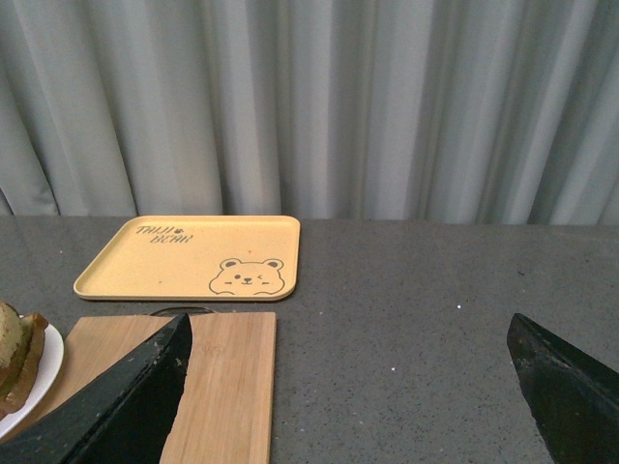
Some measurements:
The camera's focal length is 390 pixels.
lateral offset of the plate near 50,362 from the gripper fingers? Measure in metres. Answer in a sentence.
With respect to the gripper tips, the lateral displacement of the plate near 50,362 is 0.275 m to the left.
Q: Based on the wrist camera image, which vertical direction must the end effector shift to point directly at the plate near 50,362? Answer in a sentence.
In this camera frame, the fingers aim at the plate near 50,362 once they move down.
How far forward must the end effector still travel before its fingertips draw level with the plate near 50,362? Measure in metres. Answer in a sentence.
The approach depth from the fingertips to the plate near 50,362 is about 0.198 m.
